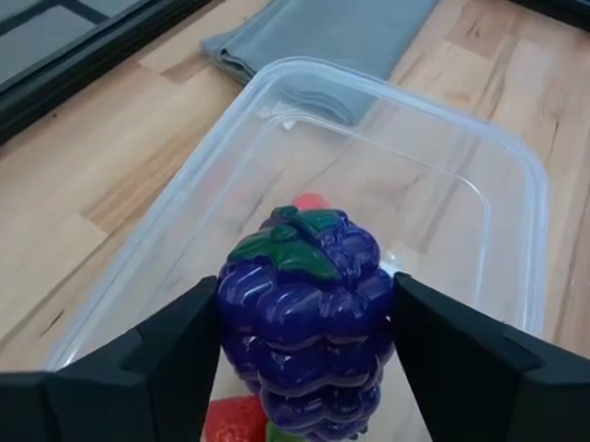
Along the viewing direction, how far away is the spot at pixel x=42, y=343? Answer: 7 in
Along the viewing direction, how far away is the spot at pixel x=62, y=92? Answer: 10 in
Along the viewing direction, how far away is the spot at pixel x=371, y=341? Answer: 4 in
Along the viewing direction, how far away is the spot at pixel x=14, y=92? Answer: 9 in
